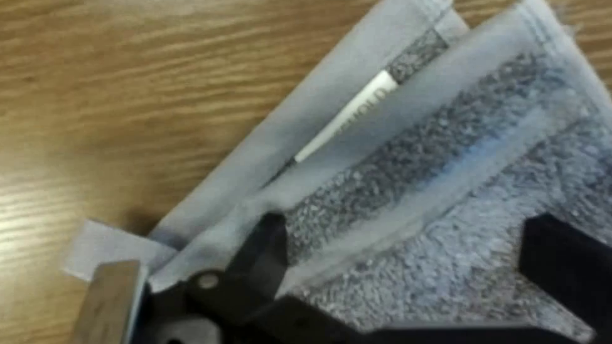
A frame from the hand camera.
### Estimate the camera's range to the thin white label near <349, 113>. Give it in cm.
approx. 15.2 centimeters

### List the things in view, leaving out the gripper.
grey cloth, white label, wooden surface

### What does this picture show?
A black gripper is at a folded grey, towel-like cloth lying on a brown wood-grain surface.

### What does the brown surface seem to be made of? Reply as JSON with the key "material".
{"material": "wood"}

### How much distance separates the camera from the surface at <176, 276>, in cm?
approx. 16.2 centimeters

